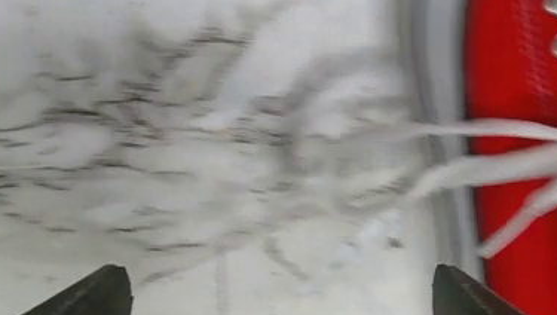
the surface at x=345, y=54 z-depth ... 0.195 meters
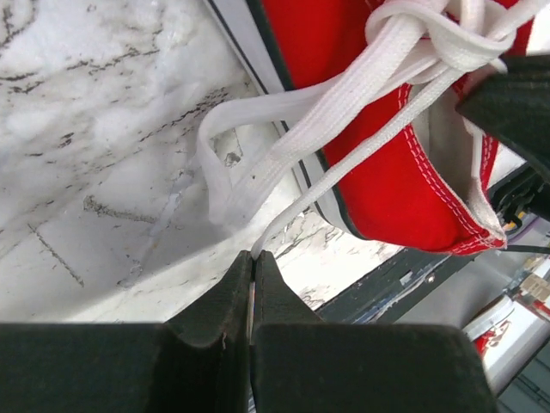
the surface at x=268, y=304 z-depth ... 0.090 meters
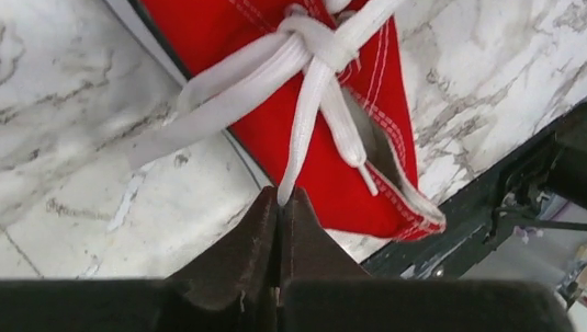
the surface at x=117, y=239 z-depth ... 0.197 meters
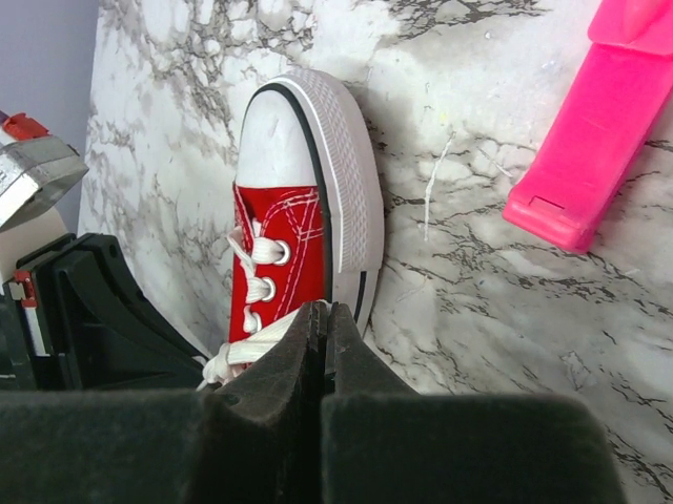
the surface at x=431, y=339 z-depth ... 0.182 meters
